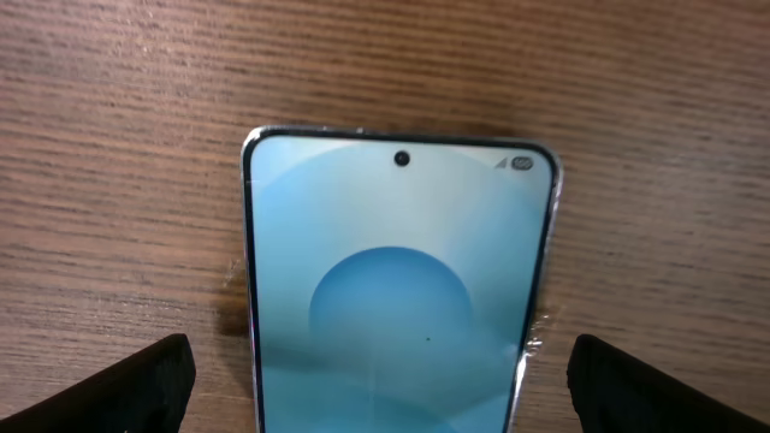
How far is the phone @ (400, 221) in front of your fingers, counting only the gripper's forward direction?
1.0 centimeters
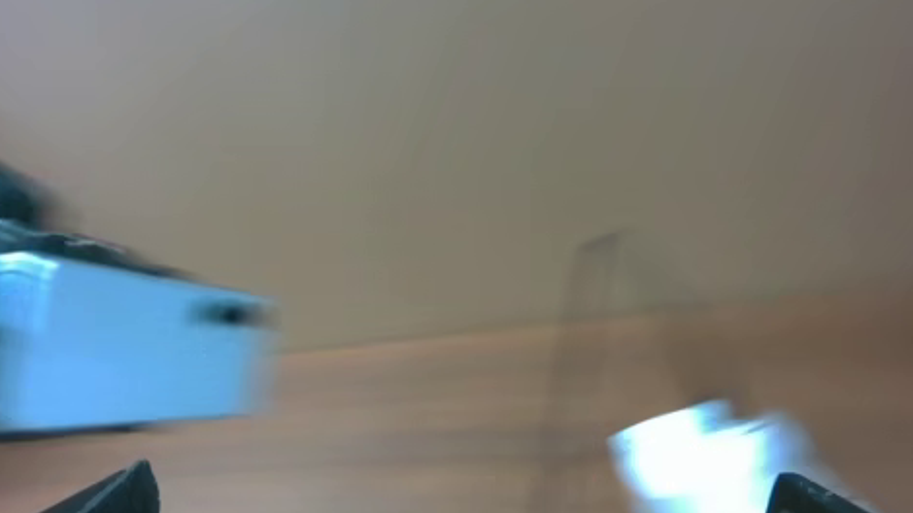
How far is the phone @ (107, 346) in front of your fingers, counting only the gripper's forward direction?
16.2 centimeters
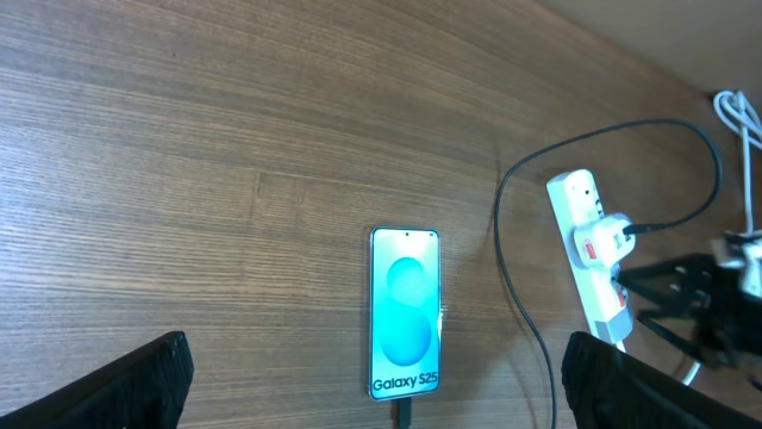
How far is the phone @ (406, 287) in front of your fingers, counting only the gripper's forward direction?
21.2 centimeters
